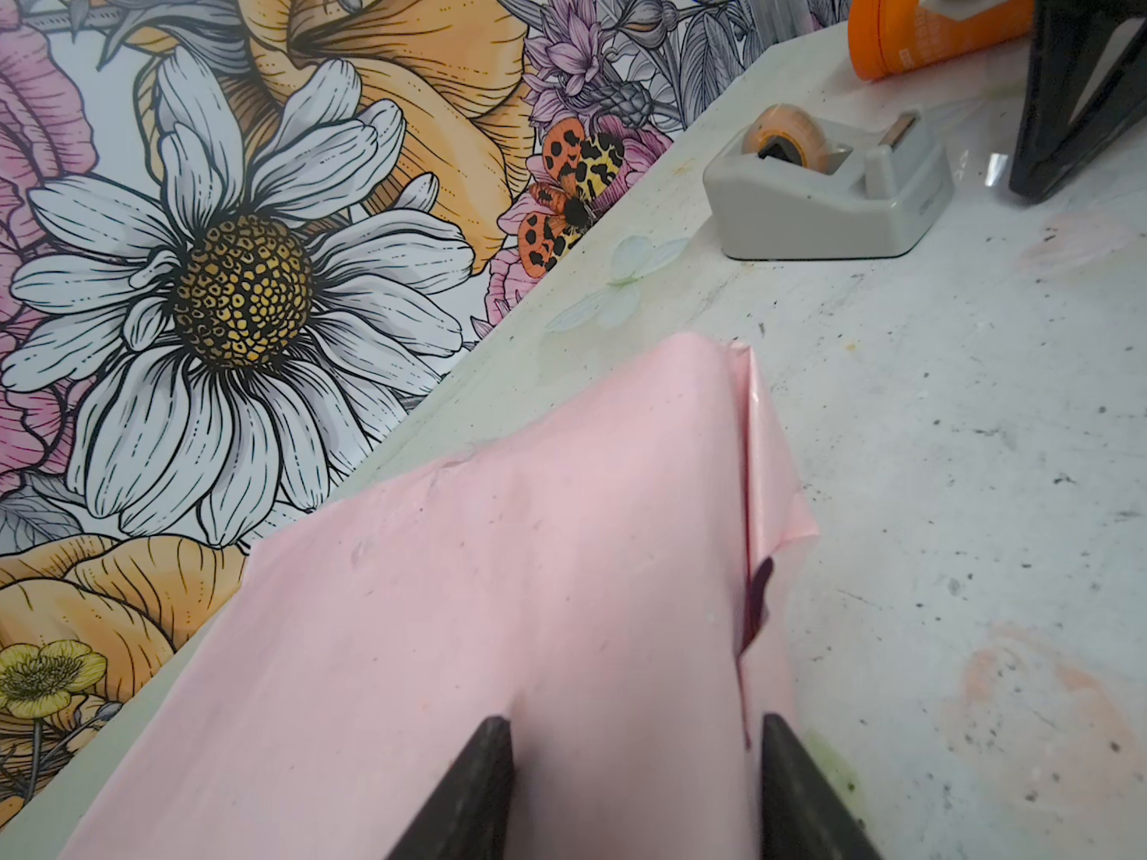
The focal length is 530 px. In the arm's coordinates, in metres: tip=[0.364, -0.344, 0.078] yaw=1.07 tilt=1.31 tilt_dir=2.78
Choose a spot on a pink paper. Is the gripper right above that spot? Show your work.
Pink paper: at (526, 582)
Spot straight below the gripper: (630, 754)
Error right in the image ≈ -0.019 m
Error up in the image ≈ 0.033 m
Image right, in the arm's axes = (cos(yaw), sin(yaw)) = (cos(1.07), sin(1.07)) = (0.480, 0.877)
Image up, in the arm's axes = (-sin(yaw), cos(yaw)) = (-0.877, 0.480)
Move = error right × image right + error up × image up = -0.019 × (0.480, 0.877) + 0.033 × (-0.877, 0.480) = (-0.038, -0.001) m
New position = tip + move = (0.364, -0.344) + (-0.038, -0.001) = (0.326, -0.345) m
Distance to move = √((-0.038)² + (-0.001)²) = 0.038 m
Lined up (within 0.02 m)? 0.038 ≥ 0.02, so no
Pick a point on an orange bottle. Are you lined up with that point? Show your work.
Orange bottle: at (905, 37)
Spot straight below the gripper: (630, 754)
Error right in the image ≈ 0.179 m
Error up in the image ≈ 0.368 m
Image right, in the arm's axes = (cos(yaw), sin(yaw)) = (cos(1.07), sin(1.07)) = (0.480, 0.877)
Image up, in the arm's axes = (-sin(yaw), cos(yaw)) = (-0.877, 0.480)
Move = error right × image right + error up × image up = 0.179 × (0.480, 0.877) + 0.368 × (-0.877, 0.480) = (-0.237, 0.334) m
New position = tip + move = (0.364, -0.344) + (-0.237, 0.334) = (0.127, -0.010) m
Distance to move = √((-0.237)² + 0.334²) = 0.410 m
Lined up (within 0.02 m)? 0.410 ≥ 0.02, so no
